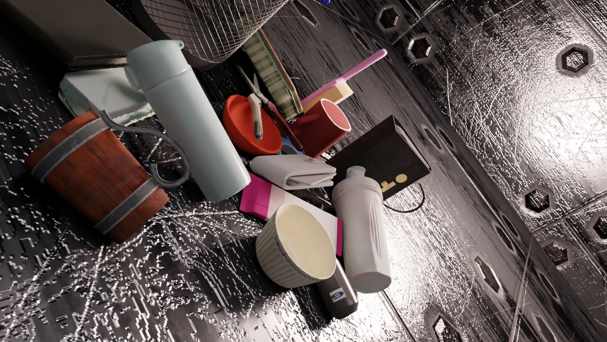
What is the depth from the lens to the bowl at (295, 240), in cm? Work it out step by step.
Edges: (292, 203), (292, 288)
Actual size across the line of sight ≈ 11.6 cm
Apparent size = 288 - 203 = 85 px
Focal length ≈ 440 px
Distance from the camera = focal length · actual size / apparent size = 440 · 11.6 / 85 = 60.0 cm
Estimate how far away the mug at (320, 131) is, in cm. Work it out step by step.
Edges: (300, 143), (342, 110)
Actual size across the line of sight ≈ 10.5 cm
Apparent size = √((342 - 300)² + (143 - 110)²) = 53 px
Distance from the camera = focal length · actual size / apparent size = 440 · 10.5 / 53 = 87.2 cm
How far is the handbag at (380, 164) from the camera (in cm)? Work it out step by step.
Edges: (360, 136), (413, 211)
Actual size across the line of sight ≈ 18.7 cm
Apparent size = √((413 - 360)² + (211 - 136)²) = 92 px
Distance from the camera = focal length · actual size / apparent size = 440 · 18.7 / 92 = 89.4 cm
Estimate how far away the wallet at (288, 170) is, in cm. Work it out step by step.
Edges: (251, 170), (336, 170)
Actual size across the line of sight ≈ 13.4 cm
Apparent size = 336 - 251 = 85 px
Distance from the camera = focal length · actual size / apparent size = 440 · 13.4 / 85 = 69.4 cm
